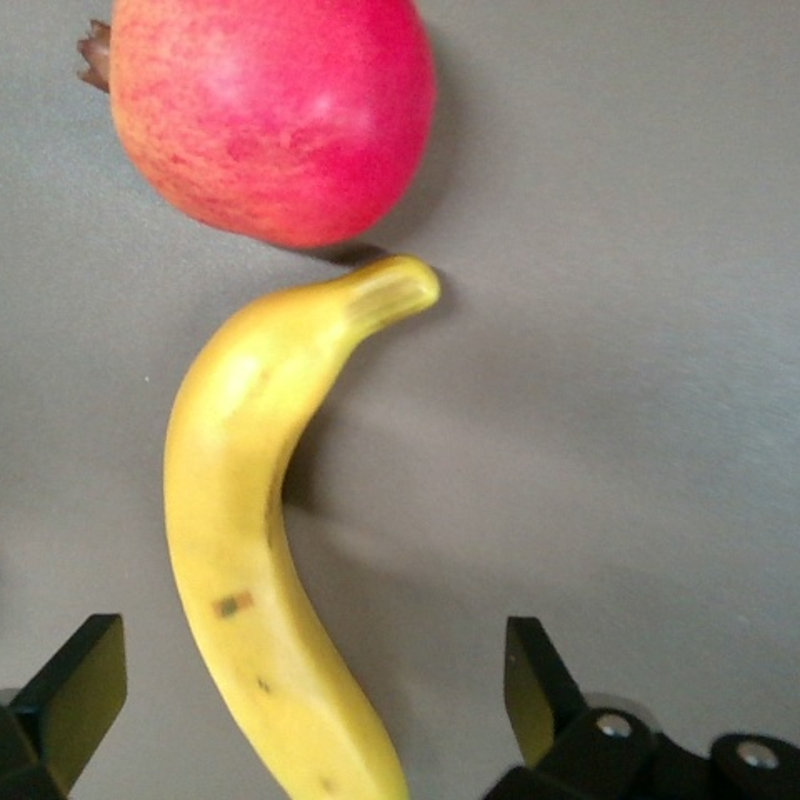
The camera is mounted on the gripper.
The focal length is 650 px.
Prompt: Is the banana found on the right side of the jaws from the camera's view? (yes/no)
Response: no

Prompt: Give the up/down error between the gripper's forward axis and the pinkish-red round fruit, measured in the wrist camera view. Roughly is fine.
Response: 12 cm up

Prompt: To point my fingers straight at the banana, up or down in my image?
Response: up

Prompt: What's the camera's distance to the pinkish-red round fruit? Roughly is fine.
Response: 13 cm

